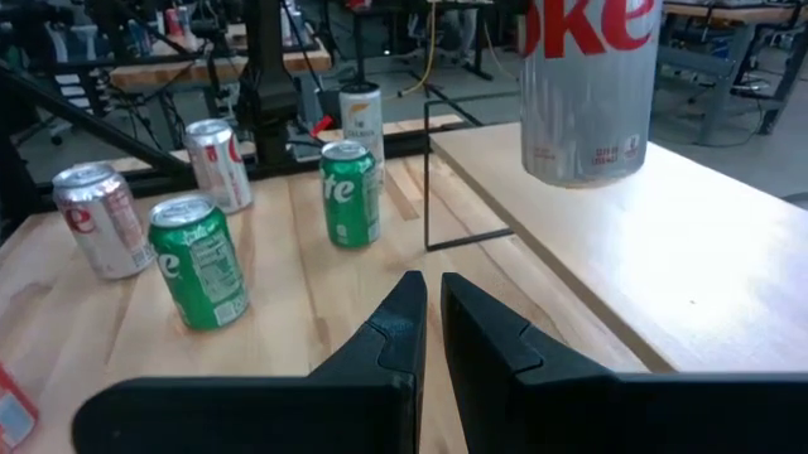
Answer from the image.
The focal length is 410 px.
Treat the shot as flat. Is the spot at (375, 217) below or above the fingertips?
In the shot, the spot at (375, 217) is above the fingertips.
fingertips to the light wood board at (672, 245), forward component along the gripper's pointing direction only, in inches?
Around 5.5 inches to go.
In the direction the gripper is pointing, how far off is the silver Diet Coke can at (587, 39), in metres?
I'd say 0.107 metres.
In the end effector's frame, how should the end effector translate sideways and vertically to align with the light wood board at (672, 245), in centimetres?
Move 15.7 centimetres right and 4.6 centimetres down.
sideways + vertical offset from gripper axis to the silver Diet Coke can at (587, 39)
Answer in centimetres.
You'd move 7.2 centimetres right and 7.0 centimetres up.
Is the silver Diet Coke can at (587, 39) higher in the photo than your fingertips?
Yes.
